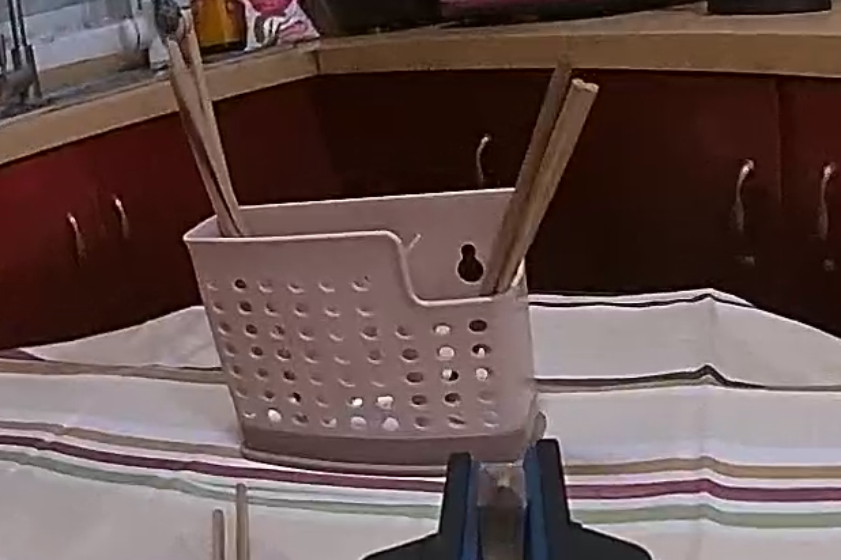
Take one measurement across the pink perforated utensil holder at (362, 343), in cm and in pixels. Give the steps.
True span ≈ 15.4 cm
Opposite edges: (352, 200), (370, 464)
Span in pixels = √((370 − 352)² + (464 − 200)²) = 265 px
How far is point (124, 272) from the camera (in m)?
1.01
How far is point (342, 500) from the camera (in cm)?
44.8
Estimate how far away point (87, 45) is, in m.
1.44
